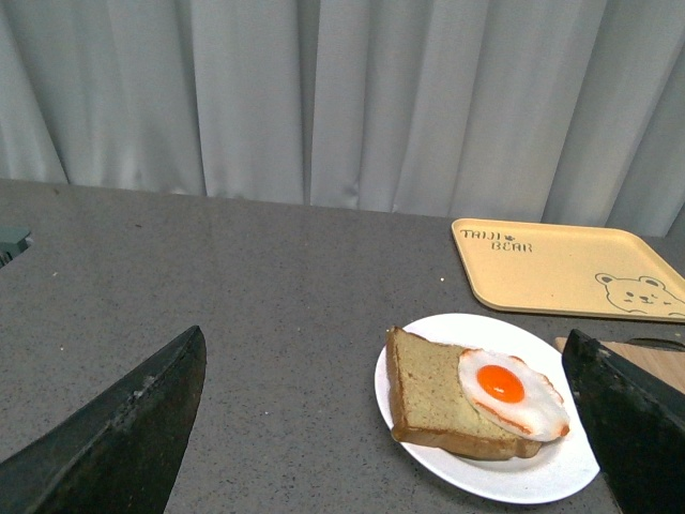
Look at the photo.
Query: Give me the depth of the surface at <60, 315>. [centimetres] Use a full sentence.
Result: The surface at <60, 315> sits 47.7 centimetres from the camera.
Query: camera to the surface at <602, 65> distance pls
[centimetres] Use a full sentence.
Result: The depth of the surface at <602, 65> is 59.9 centimetres.
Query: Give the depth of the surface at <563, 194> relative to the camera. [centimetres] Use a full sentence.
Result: Looking through the camera, the surface at <563, 194> is about 70.8 centimetres away.
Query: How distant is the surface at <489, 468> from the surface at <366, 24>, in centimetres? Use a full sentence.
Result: From the surface at <366, 24> to the surface at <489, 468> it is 54.6 centimetres.
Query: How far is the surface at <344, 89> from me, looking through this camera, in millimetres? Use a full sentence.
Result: The estimated depth of the surface at <344, 89> from the camera is 613 millimetres.
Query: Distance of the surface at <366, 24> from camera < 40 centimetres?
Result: nope
